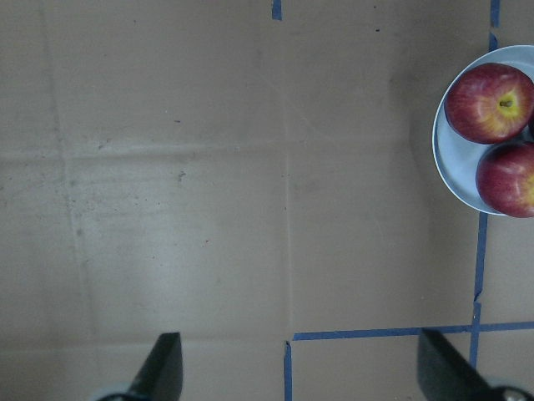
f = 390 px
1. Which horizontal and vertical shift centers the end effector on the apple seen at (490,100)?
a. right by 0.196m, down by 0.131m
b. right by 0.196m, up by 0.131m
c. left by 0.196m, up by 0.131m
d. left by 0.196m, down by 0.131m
b
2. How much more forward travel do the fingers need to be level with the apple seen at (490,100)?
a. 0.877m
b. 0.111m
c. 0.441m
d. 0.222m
d
